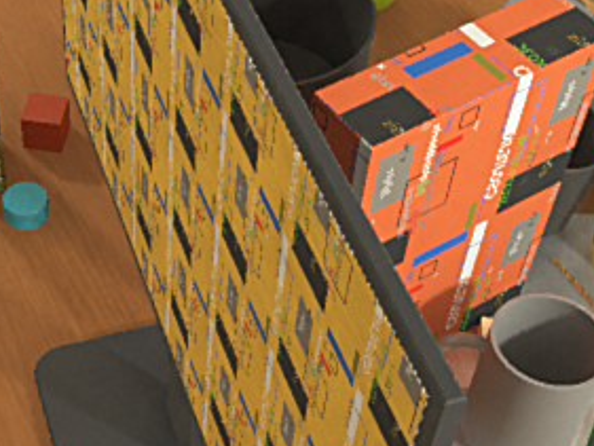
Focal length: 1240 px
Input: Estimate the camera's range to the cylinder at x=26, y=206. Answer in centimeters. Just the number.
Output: 104.9
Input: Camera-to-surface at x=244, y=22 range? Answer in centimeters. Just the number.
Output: 51.7
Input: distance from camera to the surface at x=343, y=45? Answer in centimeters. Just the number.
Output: 119.5
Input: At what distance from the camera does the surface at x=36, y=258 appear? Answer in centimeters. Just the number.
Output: 103.8
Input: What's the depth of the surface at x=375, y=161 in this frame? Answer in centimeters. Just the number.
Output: 76.7
